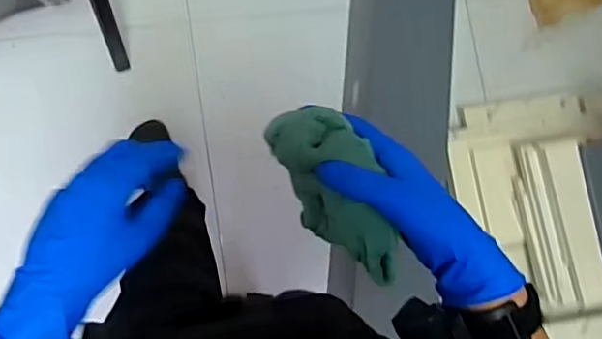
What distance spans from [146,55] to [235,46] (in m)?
0.236

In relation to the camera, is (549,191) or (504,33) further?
(504,33)

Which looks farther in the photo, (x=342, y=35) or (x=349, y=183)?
(x=342, y=35)

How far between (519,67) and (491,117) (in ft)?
0.751

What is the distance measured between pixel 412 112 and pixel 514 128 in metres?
0.320

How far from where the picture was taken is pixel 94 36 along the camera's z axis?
1419 millimetres

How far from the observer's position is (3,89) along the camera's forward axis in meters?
1.364

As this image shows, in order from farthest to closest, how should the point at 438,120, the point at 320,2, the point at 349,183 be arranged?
1. the point at 320,2
2. the point at 438,120
3. the point at 349,183

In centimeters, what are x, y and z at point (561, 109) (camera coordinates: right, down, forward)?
(73.8, -17.1, 165.1)

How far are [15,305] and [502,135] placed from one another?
1.343 metres

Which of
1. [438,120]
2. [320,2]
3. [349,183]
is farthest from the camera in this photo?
[320,2]

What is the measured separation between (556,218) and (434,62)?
485 millimetres

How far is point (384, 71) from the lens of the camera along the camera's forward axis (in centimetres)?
142.1

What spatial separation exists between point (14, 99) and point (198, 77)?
0.461m

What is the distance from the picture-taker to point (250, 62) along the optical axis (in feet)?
4.972

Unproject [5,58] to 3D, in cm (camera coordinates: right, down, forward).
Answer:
(-72.7, -27.2, 135.3)

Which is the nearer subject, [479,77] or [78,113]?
[78,113]

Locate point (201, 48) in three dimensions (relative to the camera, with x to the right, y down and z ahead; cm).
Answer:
(-25.8, -31.3, 145.4)

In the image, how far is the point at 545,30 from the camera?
5.649 feet

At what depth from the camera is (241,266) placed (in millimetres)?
1565

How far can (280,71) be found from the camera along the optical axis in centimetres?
154.1

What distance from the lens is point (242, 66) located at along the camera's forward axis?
150.7cm

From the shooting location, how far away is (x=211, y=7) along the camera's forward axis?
1.489 metres
